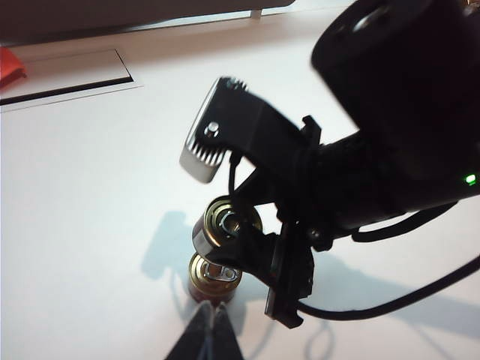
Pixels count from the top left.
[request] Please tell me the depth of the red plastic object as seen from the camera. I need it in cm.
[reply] 48.9
